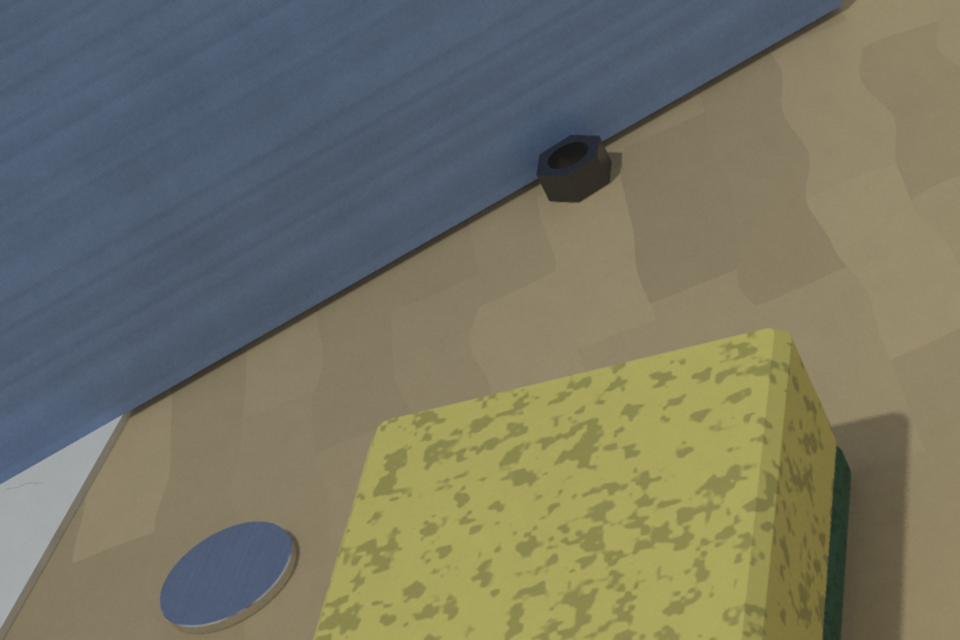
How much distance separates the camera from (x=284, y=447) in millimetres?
465

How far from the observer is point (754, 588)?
0.334 meters

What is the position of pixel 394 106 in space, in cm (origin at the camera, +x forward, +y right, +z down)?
(48.5, -1.6, -4.1)

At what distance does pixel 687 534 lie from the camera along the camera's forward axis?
347 mm

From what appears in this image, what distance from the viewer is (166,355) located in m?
0.493

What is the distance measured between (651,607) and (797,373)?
54 mm

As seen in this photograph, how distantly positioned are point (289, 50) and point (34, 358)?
3.04 inches

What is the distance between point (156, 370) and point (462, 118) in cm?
7.8

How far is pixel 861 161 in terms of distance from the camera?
460 mm

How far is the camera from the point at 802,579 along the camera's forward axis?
0.351m

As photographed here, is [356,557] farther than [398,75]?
No

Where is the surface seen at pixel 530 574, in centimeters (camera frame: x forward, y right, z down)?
(35.4, 0.7, 3.6)

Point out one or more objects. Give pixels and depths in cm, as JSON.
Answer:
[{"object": "nut", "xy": [574, 168], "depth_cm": 48.7}]

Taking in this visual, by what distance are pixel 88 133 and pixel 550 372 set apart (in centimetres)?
9.8

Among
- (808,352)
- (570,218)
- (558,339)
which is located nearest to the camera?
(808,352)

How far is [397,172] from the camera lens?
1.611ft

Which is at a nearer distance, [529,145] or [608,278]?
[608,278]

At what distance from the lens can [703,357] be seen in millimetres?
378
